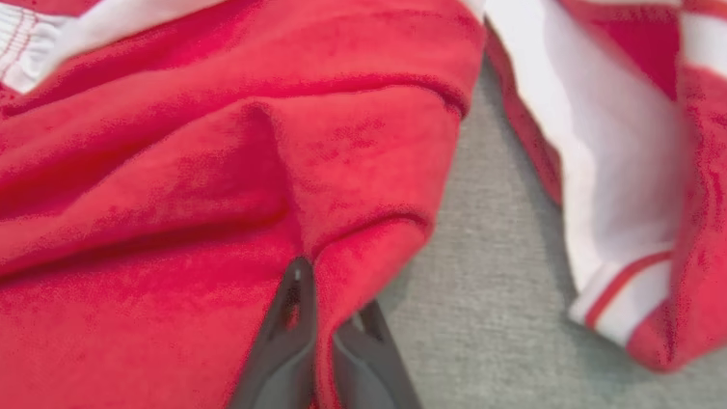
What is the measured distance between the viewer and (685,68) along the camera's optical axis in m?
0.094

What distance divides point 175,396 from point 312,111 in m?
0.067

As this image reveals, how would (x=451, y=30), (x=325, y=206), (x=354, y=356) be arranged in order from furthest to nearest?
(x=451, y=30) → (x=325, y=206) → (x=354, y=356)

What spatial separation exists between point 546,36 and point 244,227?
0.099 m

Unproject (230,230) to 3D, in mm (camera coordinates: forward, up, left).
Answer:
(110, -6, 31)

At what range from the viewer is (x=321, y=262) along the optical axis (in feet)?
0.307

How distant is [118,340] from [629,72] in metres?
0.141

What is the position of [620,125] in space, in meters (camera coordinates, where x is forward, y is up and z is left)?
(0.122, 0.019, -0.063)

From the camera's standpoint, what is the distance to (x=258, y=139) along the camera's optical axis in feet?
0.327

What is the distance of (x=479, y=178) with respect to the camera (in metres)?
0.135

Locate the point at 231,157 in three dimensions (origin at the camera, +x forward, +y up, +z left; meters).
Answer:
(0.101, 0.010, 0.028)

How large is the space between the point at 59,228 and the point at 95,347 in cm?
2.8

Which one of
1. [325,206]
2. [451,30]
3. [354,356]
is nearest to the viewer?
[354,356]

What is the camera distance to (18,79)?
124 mm

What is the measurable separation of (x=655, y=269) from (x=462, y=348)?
45 mm

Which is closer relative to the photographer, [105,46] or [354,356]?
[354,356]

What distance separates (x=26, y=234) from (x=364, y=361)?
8.6cm

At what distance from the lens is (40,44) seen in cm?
12.6

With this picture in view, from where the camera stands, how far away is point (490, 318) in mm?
113

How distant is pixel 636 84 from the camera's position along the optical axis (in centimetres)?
12.6

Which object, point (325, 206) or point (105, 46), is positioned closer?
point (325, 206)

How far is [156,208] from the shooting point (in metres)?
0.103
